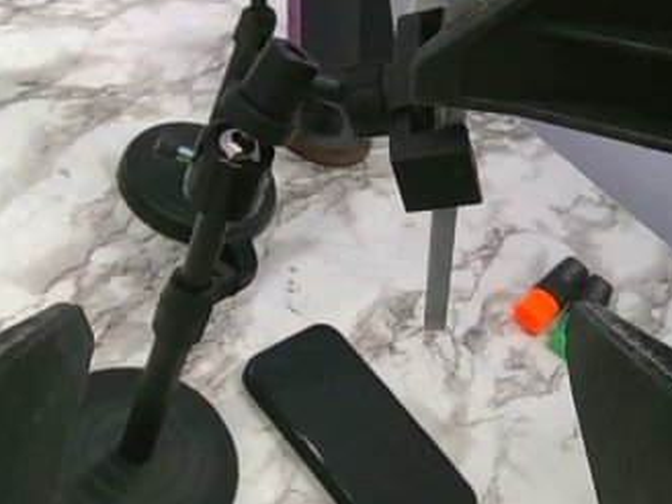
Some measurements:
Looking at the gripper, you'd find the black clamp stand near column 148, row 476 off to the left in this shot.
The gripper backs away from the phone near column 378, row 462 by moving to the left.
